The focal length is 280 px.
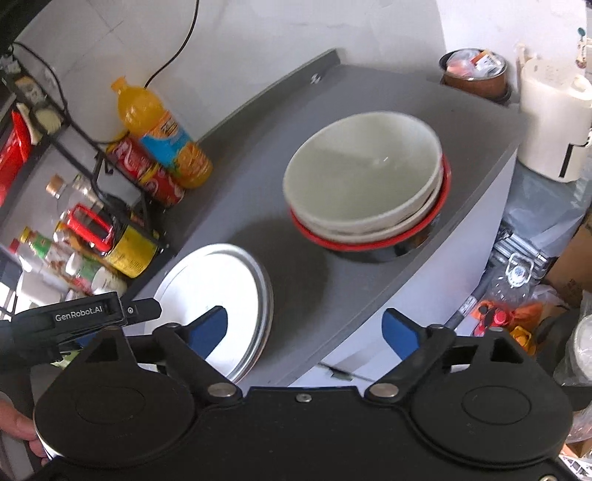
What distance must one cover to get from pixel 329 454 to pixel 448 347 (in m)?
0.054

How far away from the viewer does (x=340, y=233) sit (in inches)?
8.84

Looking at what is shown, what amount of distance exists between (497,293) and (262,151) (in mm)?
768

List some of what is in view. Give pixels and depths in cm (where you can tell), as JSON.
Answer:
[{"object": "red-rimmed black bowl", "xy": [374, 245], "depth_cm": 21.8}, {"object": "white appliance", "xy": [551, 125]}]

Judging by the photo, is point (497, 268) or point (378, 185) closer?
point (378, 185)

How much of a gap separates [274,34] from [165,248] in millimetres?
517

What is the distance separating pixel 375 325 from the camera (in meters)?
0.349

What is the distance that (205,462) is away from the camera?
0.035 metres

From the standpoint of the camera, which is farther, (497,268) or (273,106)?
(497,268)

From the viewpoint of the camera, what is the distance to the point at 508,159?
313 mm

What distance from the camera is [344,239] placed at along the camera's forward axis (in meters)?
0.224

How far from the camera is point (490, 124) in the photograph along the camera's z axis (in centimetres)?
32.4

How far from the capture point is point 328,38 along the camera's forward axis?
55.8 centimetres

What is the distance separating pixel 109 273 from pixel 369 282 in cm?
46.1

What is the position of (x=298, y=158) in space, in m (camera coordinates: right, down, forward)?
(-0.007, -0.092, 0.282)

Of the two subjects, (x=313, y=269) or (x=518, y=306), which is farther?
(x=518, y=306)

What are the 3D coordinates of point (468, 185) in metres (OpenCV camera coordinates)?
(0.203, -0.075, 0.295)

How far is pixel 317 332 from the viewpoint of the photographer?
0.284 meters
